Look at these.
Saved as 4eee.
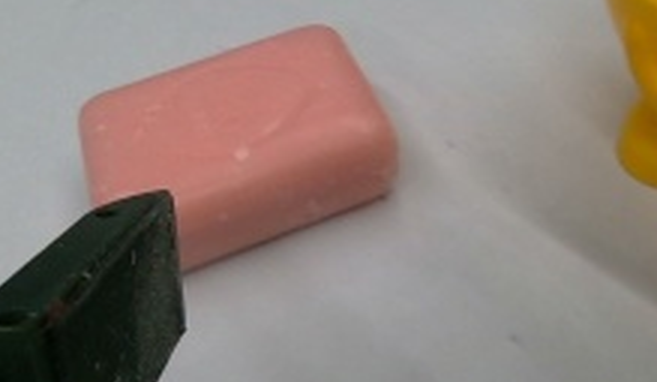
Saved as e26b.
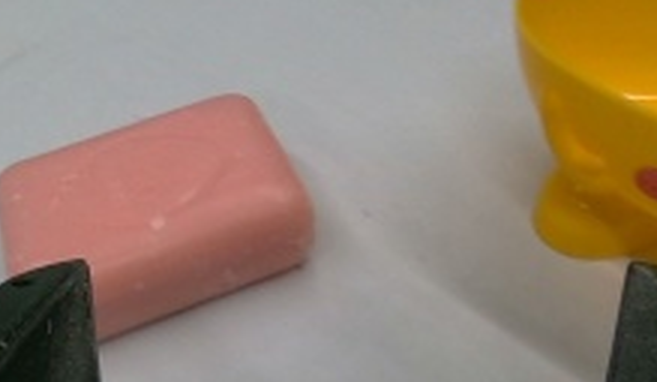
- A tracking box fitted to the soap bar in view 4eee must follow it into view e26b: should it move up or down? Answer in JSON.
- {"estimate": "down"}
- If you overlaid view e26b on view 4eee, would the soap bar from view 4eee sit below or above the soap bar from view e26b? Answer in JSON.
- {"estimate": "above"}
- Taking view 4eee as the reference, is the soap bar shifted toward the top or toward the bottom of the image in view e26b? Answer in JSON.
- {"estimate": "toward the bottom"}
